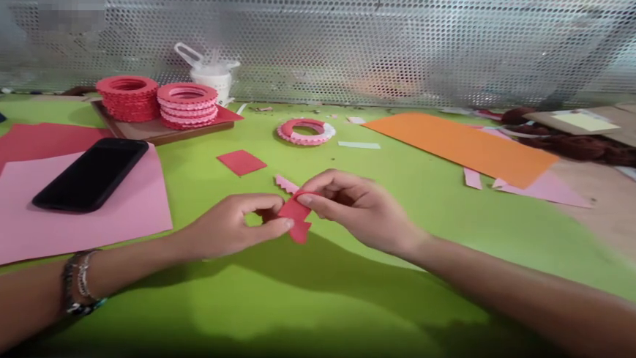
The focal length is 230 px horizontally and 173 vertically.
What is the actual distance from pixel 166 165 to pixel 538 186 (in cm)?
59.9

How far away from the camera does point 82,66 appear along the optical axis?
653mm

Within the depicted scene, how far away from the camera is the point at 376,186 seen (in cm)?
21.4

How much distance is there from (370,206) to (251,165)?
22.5 cm

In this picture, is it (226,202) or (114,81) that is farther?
(114,81)

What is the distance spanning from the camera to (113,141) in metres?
0.302

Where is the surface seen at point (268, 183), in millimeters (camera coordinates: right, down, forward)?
(-72, 9, 337)

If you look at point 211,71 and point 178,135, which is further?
point 211,71

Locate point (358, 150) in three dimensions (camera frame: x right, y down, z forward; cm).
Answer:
(7.3, -7.4, 47.2)

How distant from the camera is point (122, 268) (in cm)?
15.3

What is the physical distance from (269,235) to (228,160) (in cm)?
23.1

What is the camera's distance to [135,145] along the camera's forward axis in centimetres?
31.0

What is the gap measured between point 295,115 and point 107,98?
0.408 metres

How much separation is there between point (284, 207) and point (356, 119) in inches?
18.73

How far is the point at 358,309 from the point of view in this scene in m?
0.223

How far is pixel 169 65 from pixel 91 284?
998 mm

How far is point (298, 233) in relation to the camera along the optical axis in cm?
21.7

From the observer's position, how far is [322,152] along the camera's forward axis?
44.3 cm

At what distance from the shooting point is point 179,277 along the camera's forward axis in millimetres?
194

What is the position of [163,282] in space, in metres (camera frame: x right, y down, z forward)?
(-0.137, 0.124, 0.189)
